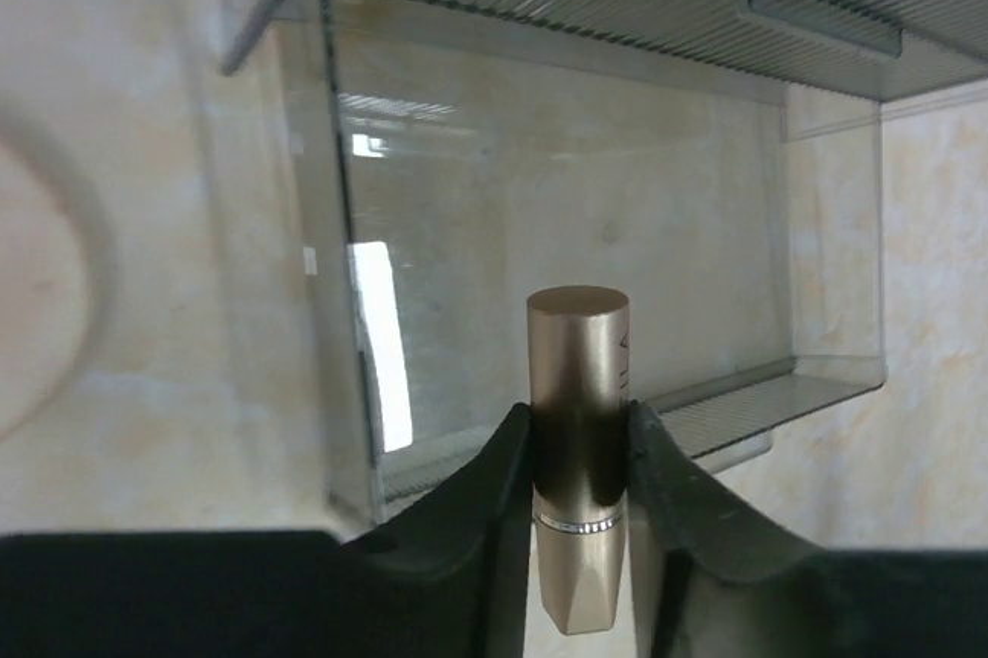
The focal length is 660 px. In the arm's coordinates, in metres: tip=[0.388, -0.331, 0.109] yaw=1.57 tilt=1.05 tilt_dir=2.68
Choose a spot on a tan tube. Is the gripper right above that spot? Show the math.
Tan tube: at (578, 314)
Where the gripper would land: (418, 396)
Gap right in the image ≈ -0.016 m (measured parallel to the ground, though from here the point appears right of the landing spot)
Gap up in the image ≈ 0.022 m
Image right, in the arm's axes = (cos(yaw), sin(yaw)) = (cos(1.57), sin(1.57)) = (0.001, 1.000)
Image up, in the arm's axes = (-sin(yaw), cos(yaw)) = (-1.000, 0.001)
Move = gap right * image right + gap up * image up = -0.016 * (0.001, 1.000) + 0.022 * (-1.000, 0.001) = (-0.022, -0.016) m
Target = tip + move = (0.388, -0.331) + (-0.022, -0.016) = (0.366, -0.347) m
Distance to move = sqrt((-0.022)^2 + (-0.016)^2) = 0.027 m
Lined up (within 0.02 m)? 0.027 >= 0.02, so no
